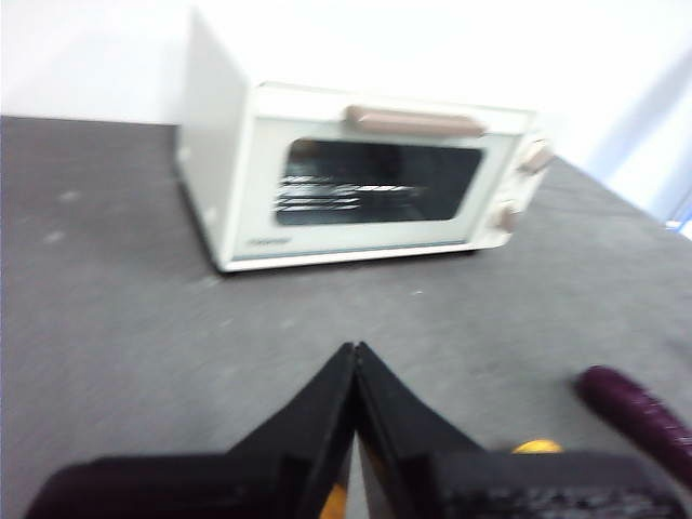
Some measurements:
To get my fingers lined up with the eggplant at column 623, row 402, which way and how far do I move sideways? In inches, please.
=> Right 9.5 in.
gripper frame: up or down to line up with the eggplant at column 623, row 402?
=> Down.
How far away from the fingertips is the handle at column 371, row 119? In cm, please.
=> 29.5 cm.
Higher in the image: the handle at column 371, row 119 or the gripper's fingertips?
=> The handle at column 371, row 119.
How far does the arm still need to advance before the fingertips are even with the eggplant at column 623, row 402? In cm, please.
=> 26.7 cm.
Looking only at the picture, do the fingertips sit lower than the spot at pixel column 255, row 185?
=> Yes.
